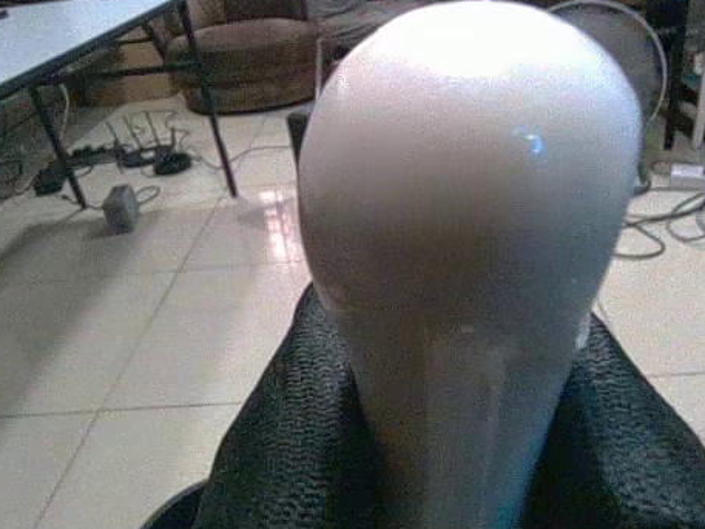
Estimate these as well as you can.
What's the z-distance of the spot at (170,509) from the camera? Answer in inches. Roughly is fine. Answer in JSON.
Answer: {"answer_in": 30}
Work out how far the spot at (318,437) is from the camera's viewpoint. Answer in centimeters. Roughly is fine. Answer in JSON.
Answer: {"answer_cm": 6}
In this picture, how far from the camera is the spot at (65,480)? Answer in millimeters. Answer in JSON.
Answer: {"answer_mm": 1139}
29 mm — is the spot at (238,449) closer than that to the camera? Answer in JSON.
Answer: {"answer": false}
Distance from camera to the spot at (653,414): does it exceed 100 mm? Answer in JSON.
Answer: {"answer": false}
